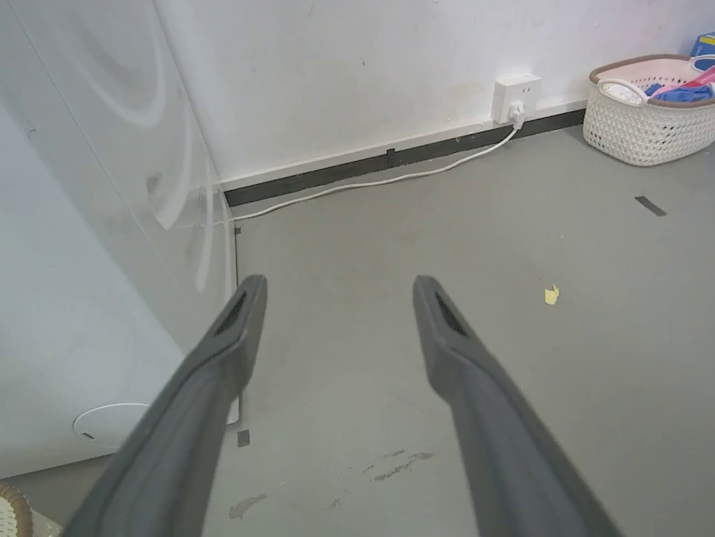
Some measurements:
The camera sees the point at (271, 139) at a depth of 76.4 cm.
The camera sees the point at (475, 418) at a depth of 7.4 cm.
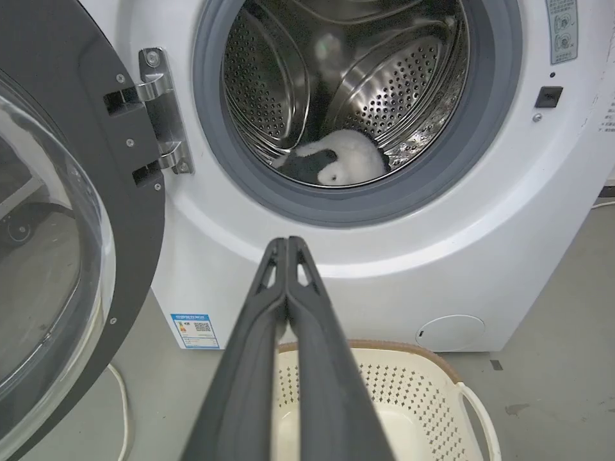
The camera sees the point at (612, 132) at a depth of 33.5 cm.
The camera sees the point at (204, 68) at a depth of 31.0 cm.
